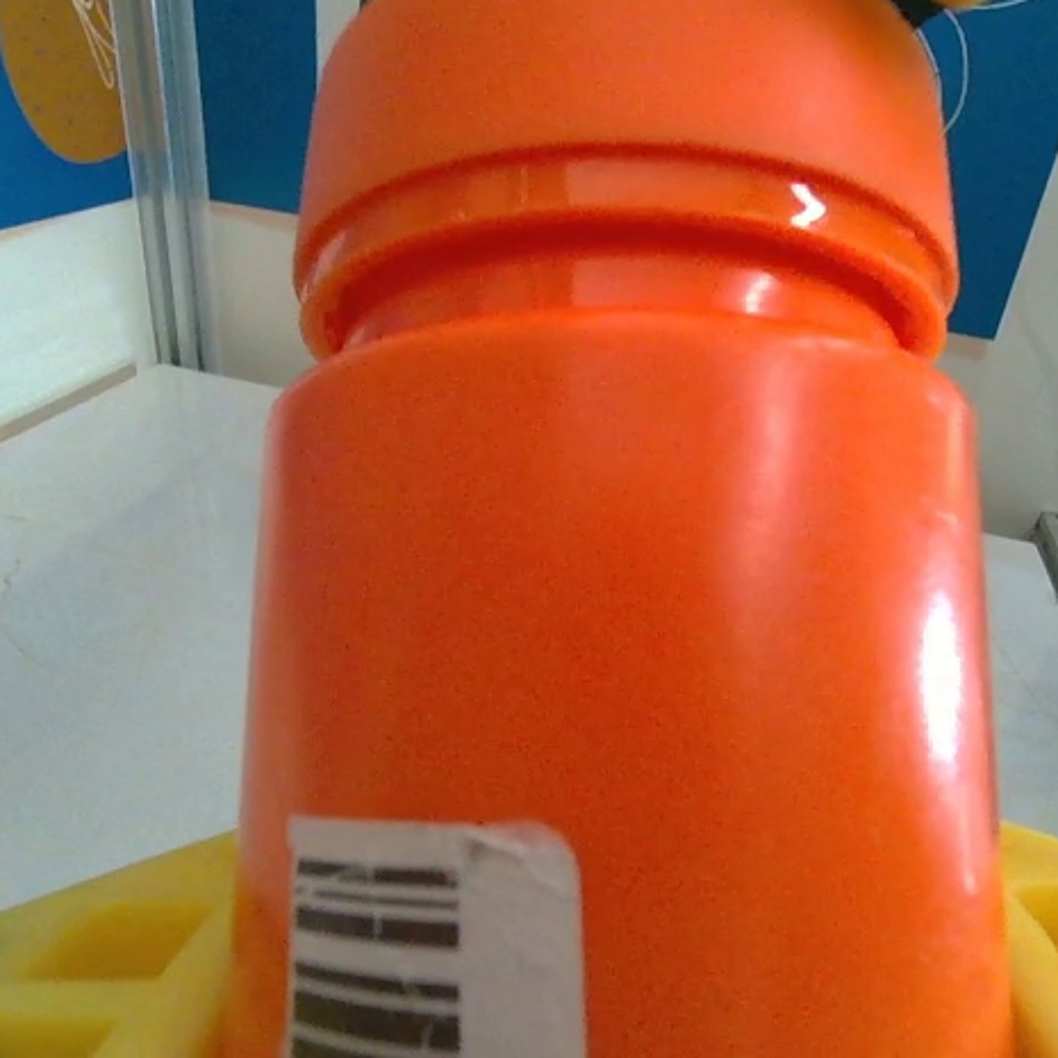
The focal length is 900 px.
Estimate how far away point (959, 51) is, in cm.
57.3
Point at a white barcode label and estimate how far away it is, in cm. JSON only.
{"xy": [435, 931], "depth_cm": 5.0}
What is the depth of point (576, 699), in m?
0.050
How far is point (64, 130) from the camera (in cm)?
62.4
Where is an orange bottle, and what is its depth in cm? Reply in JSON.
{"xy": [617, 579], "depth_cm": 5.1}
